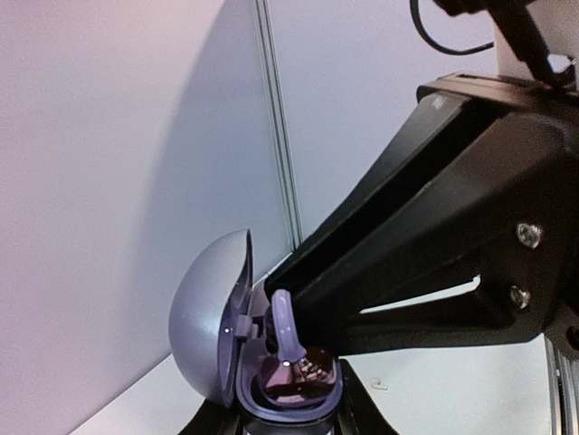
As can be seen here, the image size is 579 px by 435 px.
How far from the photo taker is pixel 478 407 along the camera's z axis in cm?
34.3

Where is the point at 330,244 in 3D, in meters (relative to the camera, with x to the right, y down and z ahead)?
(0.011, 0.008, 0.076)

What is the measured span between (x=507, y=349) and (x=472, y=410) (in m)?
0.16

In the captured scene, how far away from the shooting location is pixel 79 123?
393mm

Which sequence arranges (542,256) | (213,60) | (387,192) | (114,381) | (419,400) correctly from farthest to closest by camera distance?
(213,60), (114,381), (419,400), (387,192), (542,256)

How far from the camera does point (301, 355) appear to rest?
0.07m

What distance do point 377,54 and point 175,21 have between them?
0.46 metres

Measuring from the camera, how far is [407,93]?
2.110 ft

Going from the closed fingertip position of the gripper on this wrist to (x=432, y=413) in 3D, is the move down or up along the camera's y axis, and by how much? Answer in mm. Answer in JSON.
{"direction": "down", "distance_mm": 247}

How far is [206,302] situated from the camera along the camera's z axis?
2.67 inches

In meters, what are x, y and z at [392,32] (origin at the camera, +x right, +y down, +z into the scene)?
(0.244, -0.420, 0.604)

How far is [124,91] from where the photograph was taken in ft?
1.49

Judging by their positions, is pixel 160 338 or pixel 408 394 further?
pixel 160 338

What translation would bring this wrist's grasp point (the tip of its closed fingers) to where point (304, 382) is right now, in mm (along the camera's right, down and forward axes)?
(4, -13, -28)

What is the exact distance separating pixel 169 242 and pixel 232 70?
425mm

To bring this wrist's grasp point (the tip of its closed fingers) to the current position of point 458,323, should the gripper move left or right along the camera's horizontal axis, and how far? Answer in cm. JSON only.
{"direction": "right", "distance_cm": 4.4}

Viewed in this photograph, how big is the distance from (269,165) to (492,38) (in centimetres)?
65.6

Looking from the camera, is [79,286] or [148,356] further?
[148,356]

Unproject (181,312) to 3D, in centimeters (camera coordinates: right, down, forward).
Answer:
(-2.5, 2.3, 6.7)

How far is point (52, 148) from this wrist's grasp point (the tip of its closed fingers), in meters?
0.47

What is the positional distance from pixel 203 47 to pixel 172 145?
0.772ft

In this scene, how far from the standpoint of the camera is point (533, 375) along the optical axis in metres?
0.35

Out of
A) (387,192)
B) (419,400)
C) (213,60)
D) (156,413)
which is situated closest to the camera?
(387,192)

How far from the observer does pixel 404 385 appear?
42.3cm

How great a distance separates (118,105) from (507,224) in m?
0.55

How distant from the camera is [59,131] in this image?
36.7 centimetres

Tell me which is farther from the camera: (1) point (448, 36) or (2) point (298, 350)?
(1) point (448, 36)
